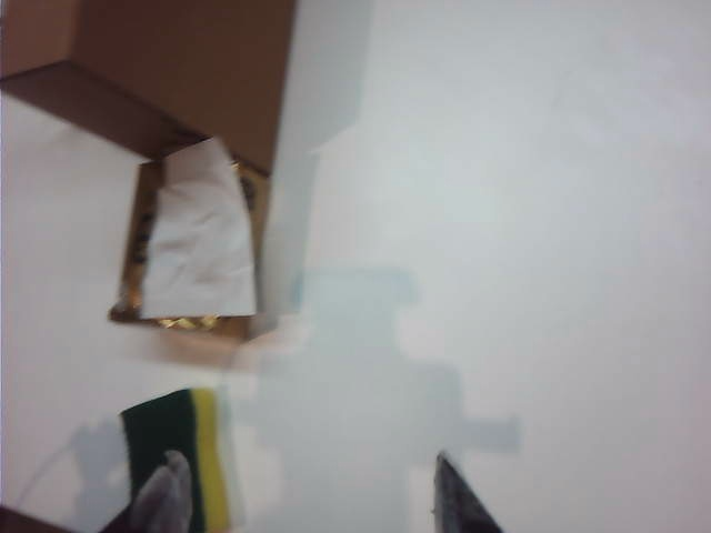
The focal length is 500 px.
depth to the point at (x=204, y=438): 379 millimetres
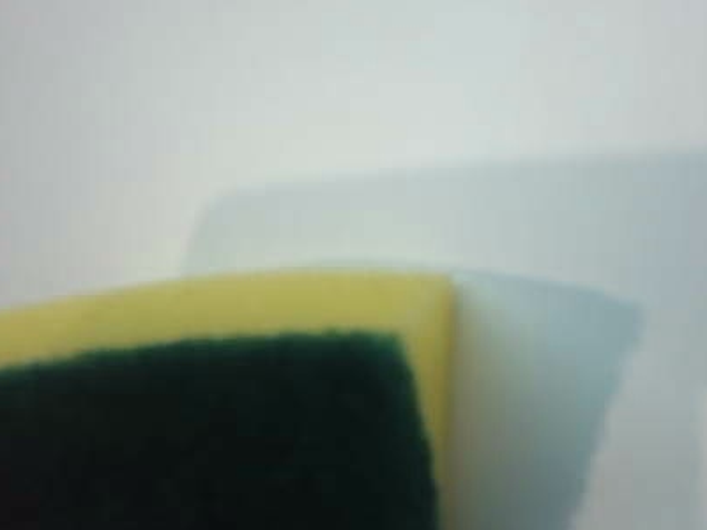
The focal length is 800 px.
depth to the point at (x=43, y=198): 127 millimetres
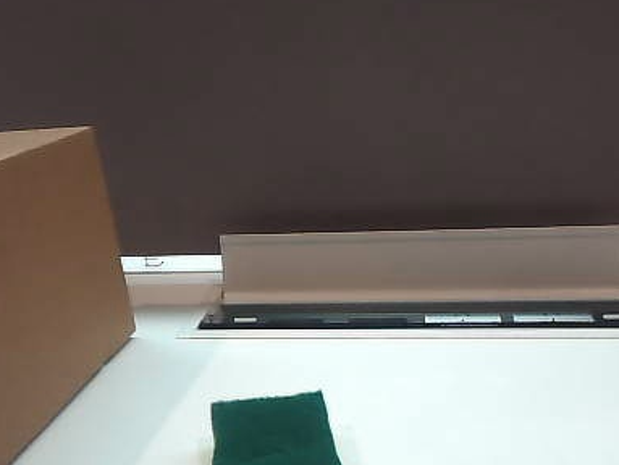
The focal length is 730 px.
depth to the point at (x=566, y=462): 410 millimetres
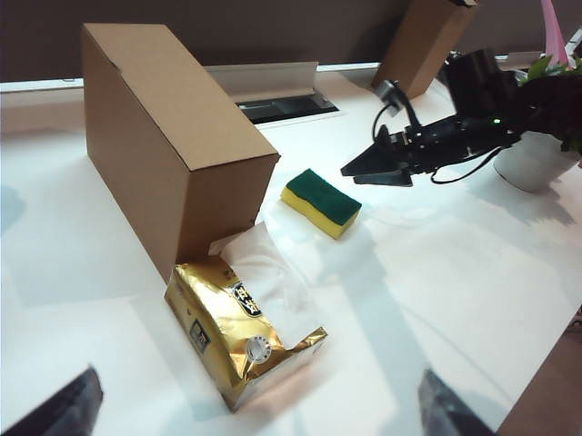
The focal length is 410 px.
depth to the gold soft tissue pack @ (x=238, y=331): 366 millimetres
